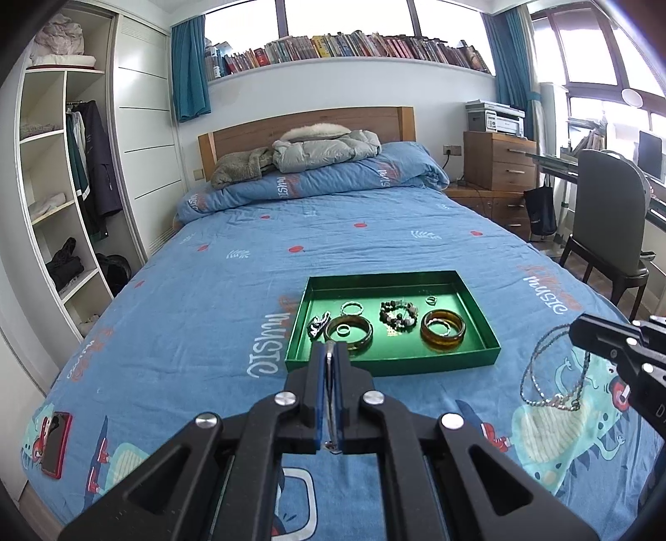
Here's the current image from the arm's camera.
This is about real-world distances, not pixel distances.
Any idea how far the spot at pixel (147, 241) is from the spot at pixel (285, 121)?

47.5 inches

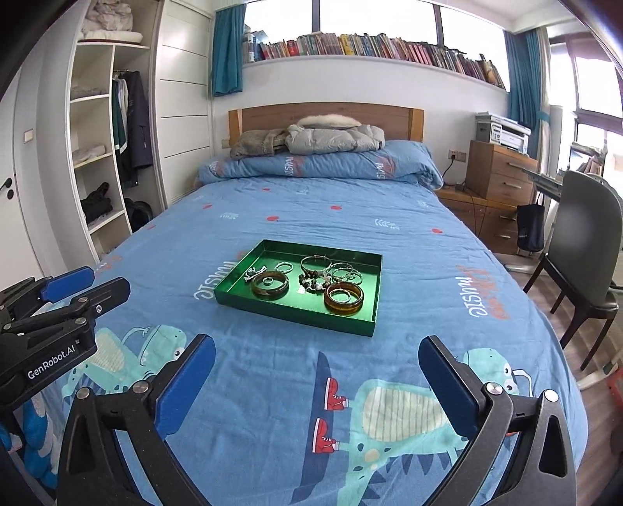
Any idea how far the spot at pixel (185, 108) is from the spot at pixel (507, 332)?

86.0 inches

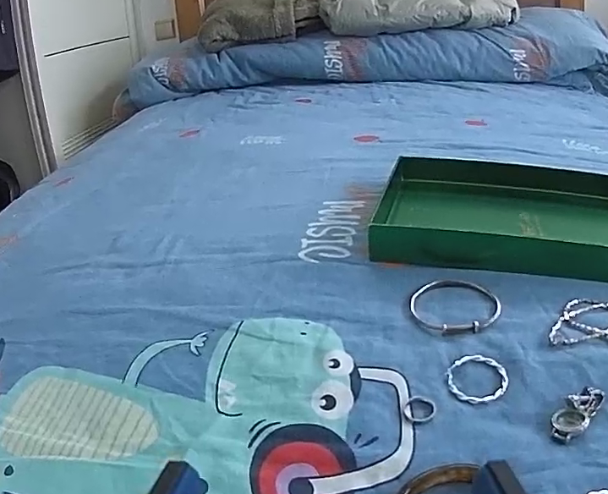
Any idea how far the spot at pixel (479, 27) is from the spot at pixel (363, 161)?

38.5 inches

